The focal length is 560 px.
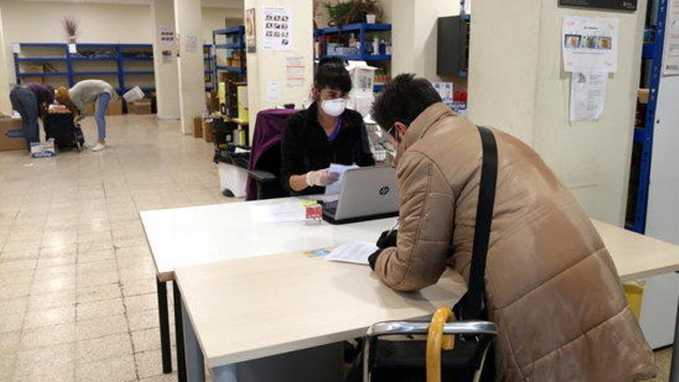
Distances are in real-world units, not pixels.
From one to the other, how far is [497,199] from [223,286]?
844mm

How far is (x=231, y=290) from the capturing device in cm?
167

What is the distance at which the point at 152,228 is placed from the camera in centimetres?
231

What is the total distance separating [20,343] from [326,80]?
7.10 feet

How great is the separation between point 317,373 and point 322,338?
0.89 metres

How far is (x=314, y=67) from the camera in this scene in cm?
615

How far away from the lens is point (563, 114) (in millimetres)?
2477

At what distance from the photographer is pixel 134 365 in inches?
111

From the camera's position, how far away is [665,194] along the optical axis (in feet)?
9.10

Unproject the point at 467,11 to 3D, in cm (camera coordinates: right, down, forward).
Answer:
(147, -205, 644)

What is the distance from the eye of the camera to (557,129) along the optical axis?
248cm

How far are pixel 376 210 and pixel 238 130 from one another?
609 cm

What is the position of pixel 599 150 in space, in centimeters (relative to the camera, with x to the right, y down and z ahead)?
(120, -19, 262)

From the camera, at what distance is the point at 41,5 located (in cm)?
1426

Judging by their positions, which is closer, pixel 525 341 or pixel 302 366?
pixel 525 341

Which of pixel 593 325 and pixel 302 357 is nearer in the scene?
pixel 593 325

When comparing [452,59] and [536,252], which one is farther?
[452,59]

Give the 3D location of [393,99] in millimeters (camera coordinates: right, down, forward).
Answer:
(159, -270, 1674)

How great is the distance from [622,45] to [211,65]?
38.7ft

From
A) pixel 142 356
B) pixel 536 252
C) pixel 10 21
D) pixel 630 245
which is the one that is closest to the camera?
pixel 536 252

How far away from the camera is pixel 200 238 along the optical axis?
2.19 meters

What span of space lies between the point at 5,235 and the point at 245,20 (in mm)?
2948

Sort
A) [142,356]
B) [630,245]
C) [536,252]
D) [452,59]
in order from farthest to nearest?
[452,59] → [142,356] → [630,245] → [536,252]
